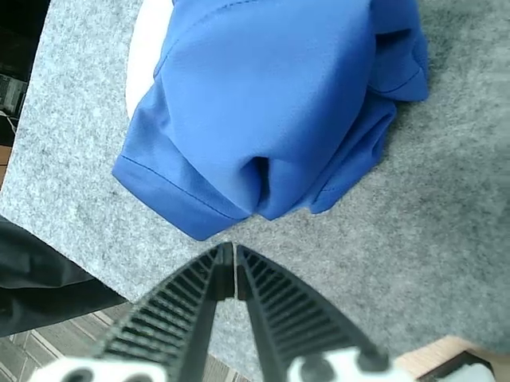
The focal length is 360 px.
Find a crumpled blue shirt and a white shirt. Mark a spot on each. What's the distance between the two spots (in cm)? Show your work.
Crumpled blue shirt: pixel (271, 104), depth ≈ 13.9 cm
White shirt: pixel (147, 56), depth ≈ 20.7 cm
Gap across the image ≈ 8.1 cm
Depth gap = 20.7 − 13.9 = 6.8 cm
Total distance = √(gap across the image² + depth gap²) = √(8.1² + 6.8²) = 10.6 cm
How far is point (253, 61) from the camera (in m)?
0.141
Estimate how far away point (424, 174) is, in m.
0.210
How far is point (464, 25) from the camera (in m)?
0.204
